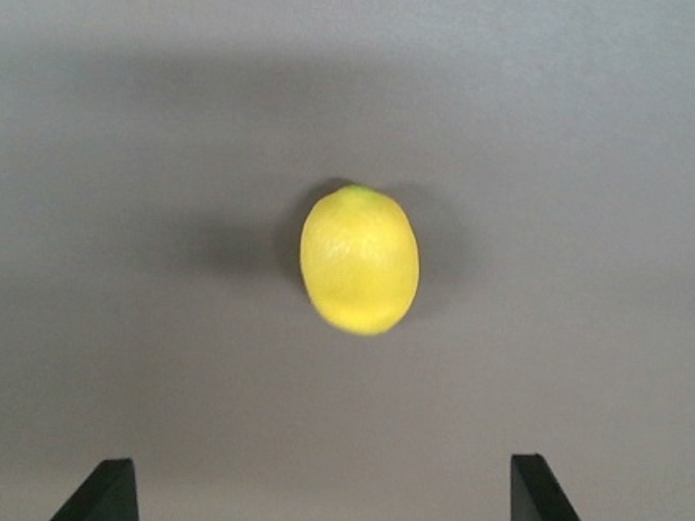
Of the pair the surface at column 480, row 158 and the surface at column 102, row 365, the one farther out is the surface at column 102, row 365.
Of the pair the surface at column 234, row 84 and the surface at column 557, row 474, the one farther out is the surface at column 557, row 474.
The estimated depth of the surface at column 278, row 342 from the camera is 378mm.
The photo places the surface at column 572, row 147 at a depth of 331mm.
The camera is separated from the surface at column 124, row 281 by 373mm.
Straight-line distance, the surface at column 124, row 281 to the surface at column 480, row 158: 215mm.
